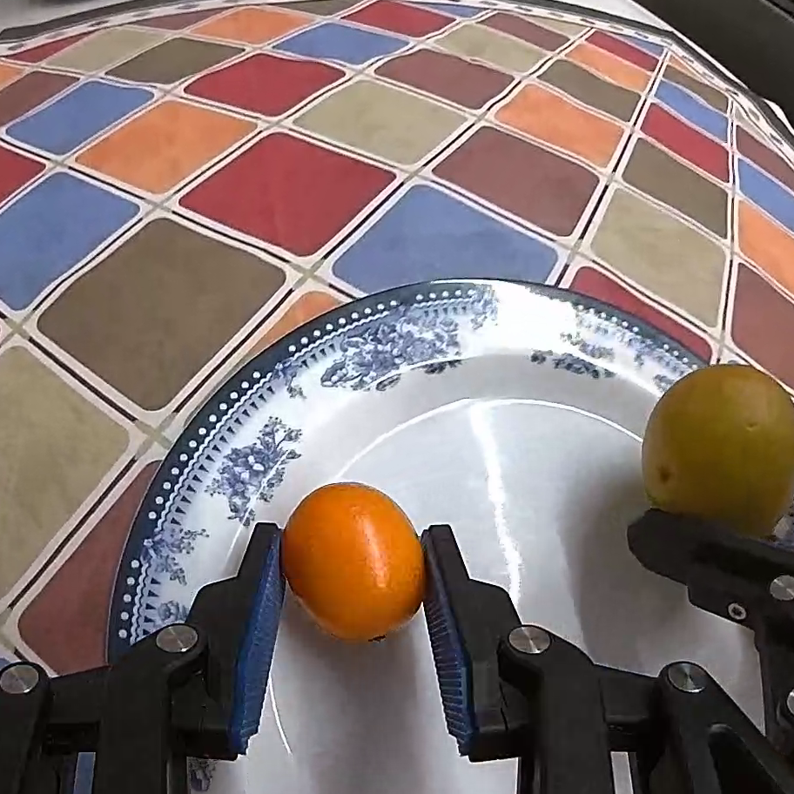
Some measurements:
The small orange fruit seen at 350,549 width? 2.8 cm
how far apart the small orange fruit seen at 350,549 and the blue-and-white patterned plate seen at 495,407 7.3 cm
Depth of the blue-and-white patterned plate seen at 495,407 from the viewer? 15.5 cm
